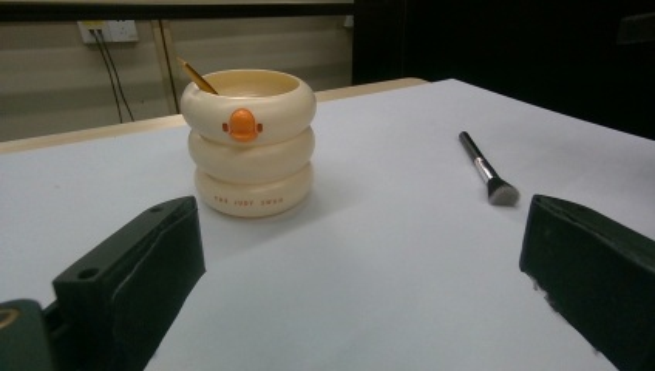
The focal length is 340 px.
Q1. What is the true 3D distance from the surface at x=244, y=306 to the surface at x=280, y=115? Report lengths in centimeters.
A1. 12.7

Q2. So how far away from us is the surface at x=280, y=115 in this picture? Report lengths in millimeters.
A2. 231

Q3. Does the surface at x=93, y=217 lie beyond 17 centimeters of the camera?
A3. yes

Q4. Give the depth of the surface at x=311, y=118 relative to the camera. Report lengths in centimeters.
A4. 25.8

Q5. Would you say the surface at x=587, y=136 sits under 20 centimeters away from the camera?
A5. no

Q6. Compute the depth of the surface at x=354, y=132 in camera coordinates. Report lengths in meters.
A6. 0.428

